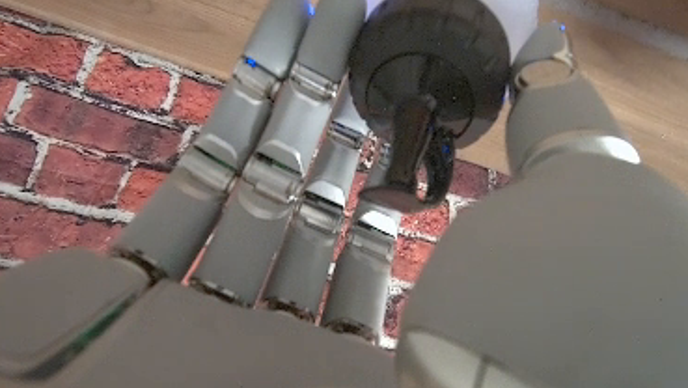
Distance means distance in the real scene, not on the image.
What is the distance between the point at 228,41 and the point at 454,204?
1.172 ft

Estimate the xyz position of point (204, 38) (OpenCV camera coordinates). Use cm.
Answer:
(-16.7, -17.0, 49.9)

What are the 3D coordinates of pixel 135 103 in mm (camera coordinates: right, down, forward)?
(-266, -105, 529)

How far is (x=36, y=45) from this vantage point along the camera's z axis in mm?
520

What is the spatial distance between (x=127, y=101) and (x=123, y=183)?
10.5 centimetres

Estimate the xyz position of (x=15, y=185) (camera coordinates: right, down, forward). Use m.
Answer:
(-0.365, -0.008, 0.458)

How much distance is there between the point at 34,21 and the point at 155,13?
0.609 feet

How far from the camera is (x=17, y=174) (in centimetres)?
46.3

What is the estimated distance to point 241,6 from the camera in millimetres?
450

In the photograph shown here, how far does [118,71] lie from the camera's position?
1.754 feet

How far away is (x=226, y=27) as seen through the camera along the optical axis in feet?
1.565

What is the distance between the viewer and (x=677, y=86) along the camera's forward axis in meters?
0.435

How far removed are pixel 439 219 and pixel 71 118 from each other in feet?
1.582

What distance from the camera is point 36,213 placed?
452mm

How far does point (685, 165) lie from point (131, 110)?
2.328 ft

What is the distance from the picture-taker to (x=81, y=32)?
0.531 meters

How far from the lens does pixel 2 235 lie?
43.4cm
